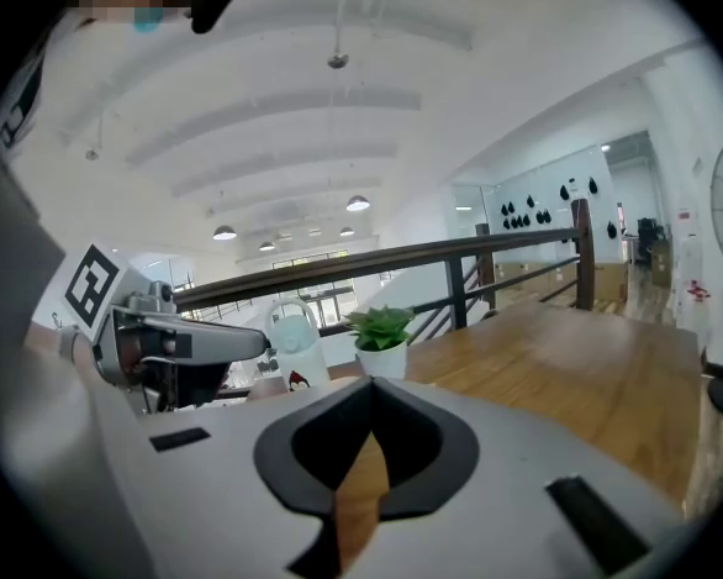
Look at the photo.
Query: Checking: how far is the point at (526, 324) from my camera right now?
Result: 44 cm, roughly.
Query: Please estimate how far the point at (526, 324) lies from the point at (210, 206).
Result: About 658 cm.
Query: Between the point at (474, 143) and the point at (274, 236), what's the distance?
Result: Around 635 cm, point to point.
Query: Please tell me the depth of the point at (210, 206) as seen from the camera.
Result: Looks like 421 cm.
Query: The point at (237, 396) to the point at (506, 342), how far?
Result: Approximately 92 cm.
